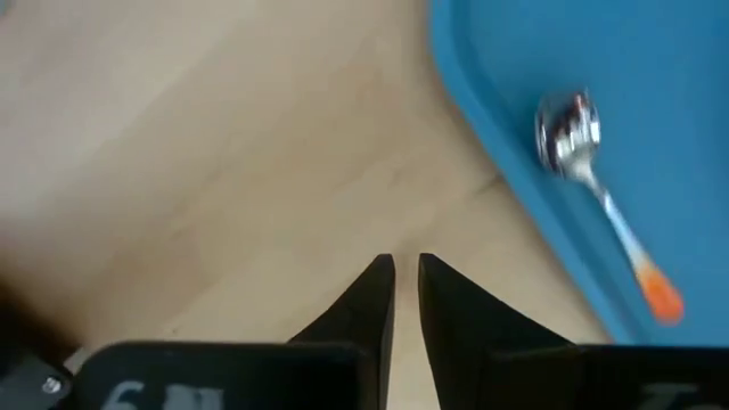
> For a student exercise: find the displacement, in the gripper frame, from the fingertips to the plate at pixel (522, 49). [mm] Return JSON. Positive means right and up and forward.
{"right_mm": 69, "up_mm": 68, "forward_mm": 109}
> Do we move right or left to line up with the spoon? Return JSON.
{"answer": "right"}
> by how far is the spoon above or below the gripper axis in the wrist cam image
[mm] Return JSON. Count up as positive.
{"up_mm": 32}
> Give the depth of the spoon relative to the camera. [mm] Return JSON.
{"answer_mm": 187}
